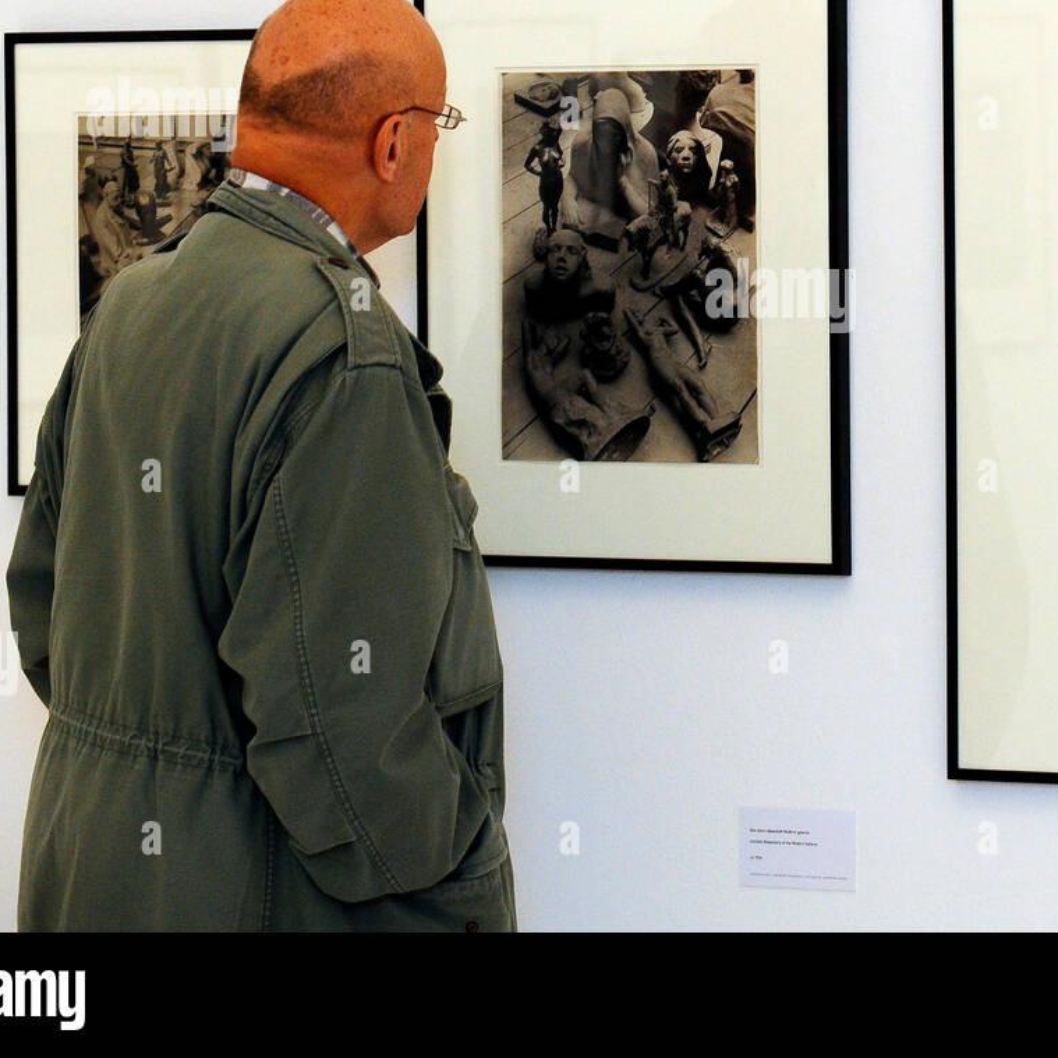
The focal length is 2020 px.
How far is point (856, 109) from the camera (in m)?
2.079
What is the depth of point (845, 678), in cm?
209.7
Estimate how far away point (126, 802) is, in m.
1.680
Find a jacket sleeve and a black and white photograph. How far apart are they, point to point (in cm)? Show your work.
Jacket sleeve: pixel (353, 641), depth ≈ 162.4 cm
Black and white photograph: pixel (646, 266), depth ≈ 208.8 cm
Gap in the image plane ≈ 38.2 cm
Depth gap = 208.8 - 162.4 = 46.4 cm
Distance = √(gap in the image plane² + depth gap²) = √(38.2² + 46.4²) = 60.1 cm
